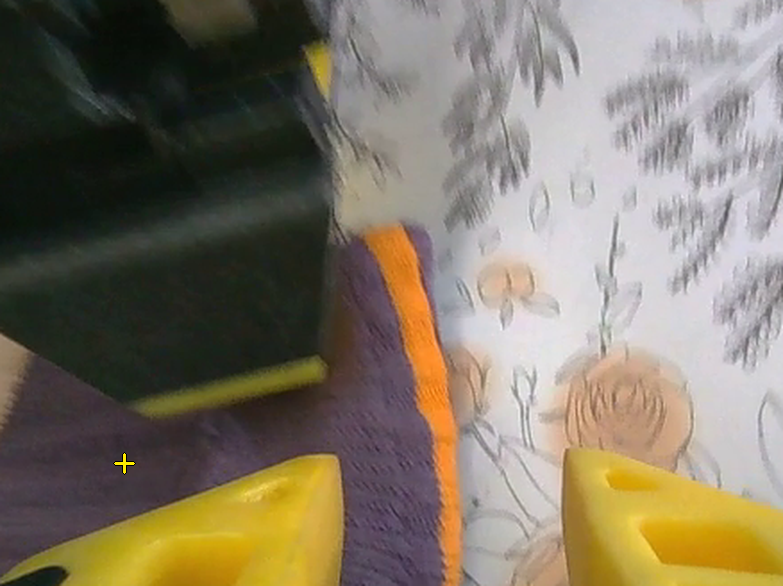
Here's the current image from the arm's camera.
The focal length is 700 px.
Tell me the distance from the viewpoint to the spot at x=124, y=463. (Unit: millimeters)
162 millimeters

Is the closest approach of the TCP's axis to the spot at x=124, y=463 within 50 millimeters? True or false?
false

